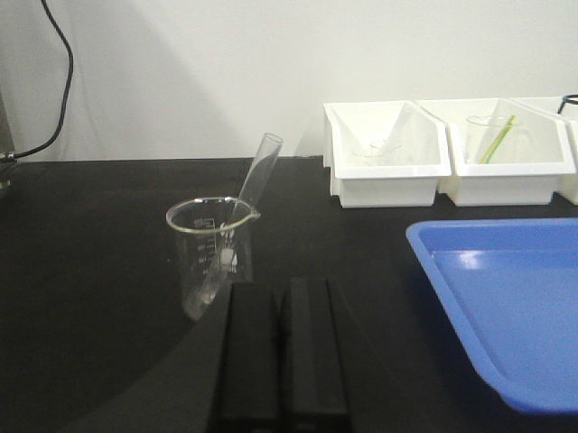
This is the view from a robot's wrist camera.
> What distance separates the spot at pixel <50, 265> from the camera?
The camera is 52.3 cm from the spot at pixel <50, 265>.
> i need the depth for the spot at pixel <20, 29>
It's 81.4 cm away.
> What's the as-the-crow-flies distance from the spot at pixel <542, 141> to the spot at pixel <536, 82>?
It's about 25.9 cm.
